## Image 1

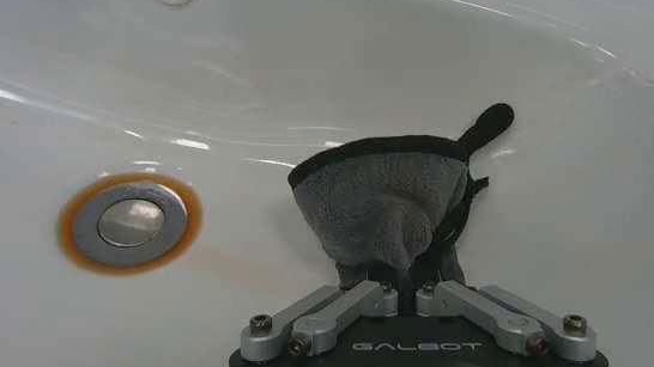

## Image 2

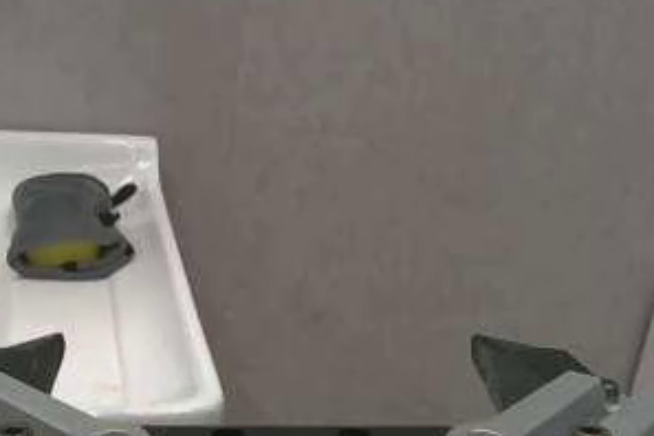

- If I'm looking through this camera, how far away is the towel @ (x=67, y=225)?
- 74.2 cm.
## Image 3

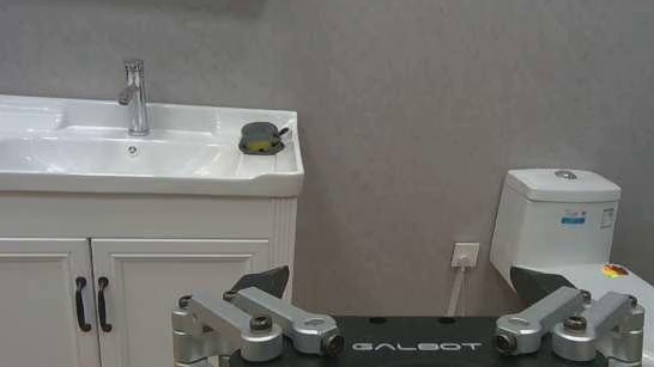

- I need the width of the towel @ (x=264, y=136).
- 10.4 cm.
